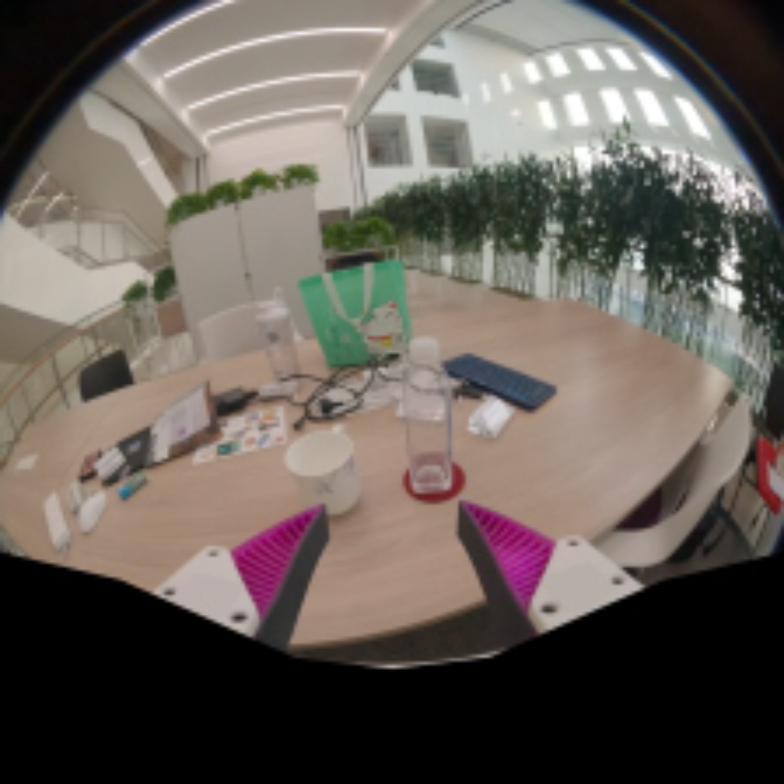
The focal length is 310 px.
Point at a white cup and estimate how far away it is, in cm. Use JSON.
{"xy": [323, 470], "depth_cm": 36.8}
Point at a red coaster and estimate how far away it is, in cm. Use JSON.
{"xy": [435, 498], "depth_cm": 40.1}
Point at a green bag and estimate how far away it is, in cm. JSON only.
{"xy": [355, 316], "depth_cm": 75.9}
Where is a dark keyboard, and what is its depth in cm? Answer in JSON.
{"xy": [498, 383], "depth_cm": 64.6}
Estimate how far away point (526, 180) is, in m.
2.199
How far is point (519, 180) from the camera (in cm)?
226.1
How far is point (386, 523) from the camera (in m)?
0.371
